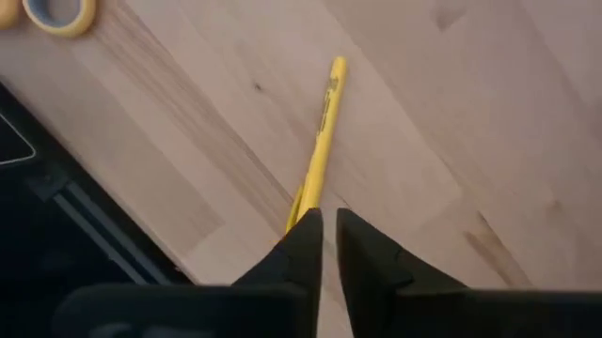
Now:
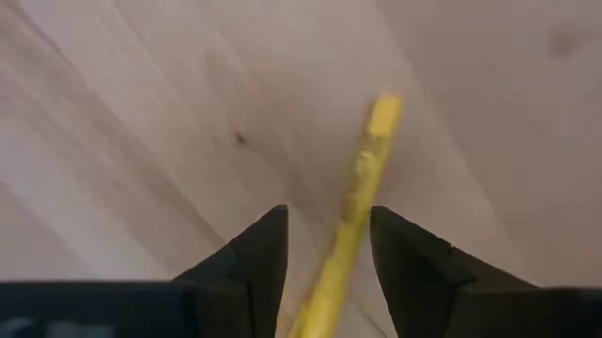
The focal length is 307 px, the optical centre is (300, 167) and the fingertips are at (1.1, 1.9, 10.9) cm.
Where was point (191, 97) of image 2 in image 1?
[230, 65]
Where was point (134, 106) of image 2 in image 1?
[200, 72]
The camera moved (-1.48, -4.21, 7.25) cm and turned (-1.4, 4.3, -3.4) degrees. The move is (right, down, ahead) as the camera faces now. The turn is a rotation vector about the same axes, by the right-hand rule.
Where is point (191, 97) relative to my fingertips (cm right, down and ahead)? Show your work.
Same point in image 1: (230, 65)
Lens distortion: small
Without the rotation = (230, 65) rotated by (1.4, -4.3, 3.4) degrees = (211, 50)
Shift in y = 50 - 97 = -47 px
Pixels from centre = 50 - 167 = -117 px
Depth = (focal length * move down - pixels from centre * move ahead) / shift = (307 * (-4.21) - (-117) * 7.25) / (-47) = (-1292.47 - (-848.25)) / (-47) = -444.22 / (-47) = 9.5 cm
Right of the camera = (x - centre x) * depth / focal length = (191 - 300) * 9.5 / 307 = -3.4 cm
Down from the camera = (y - centre y) * depth / focal length = (97 - 167) * 9.5 / 307 = -2.2 cm
Offset = (right, down, depth) - fingertips = (-3.4, -2.2, 9.5) - (1.1, 1.9, 10.9) = (-4.5, -4.1, -1.4) cm
Between the fingers? no
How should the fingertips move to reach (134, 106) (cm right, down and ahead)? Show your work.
Same point in image 1: (200, 72)
Lens distortion: small
Without the rotation = (200, 72) rotated by (1.4, -4.3, 3.4) degrees = (179, 54)
Shift in y = 54 - 106 = -52 px
Pixels from centre = 54 - 167 = -113 px
Depth = (focal length * move down - pixels from centre * move ahead) / shift = (307 * (-4.21) - (-113) * 7.25) / (-52) = (-1292.47 - (-819.25)) / (-52) = -473.22 / (-52) = 9.1 cm
Right of the camera = (x - centre x) * depth / focal length = (134 - 300) * 9.1 / 307 = -4.9 cm
Down from the camera = (y - centre y) * depth / focal length = (106 - 167) * 9.1 / 307 = -1.8 cm
Offset = (right, down, depth) - fingertips = (-4.9, -1.8, 9.1) - (1.1, 1.9, 10.9) = (-6.0, -3.7, -1.8) cm
Between the fingers? no
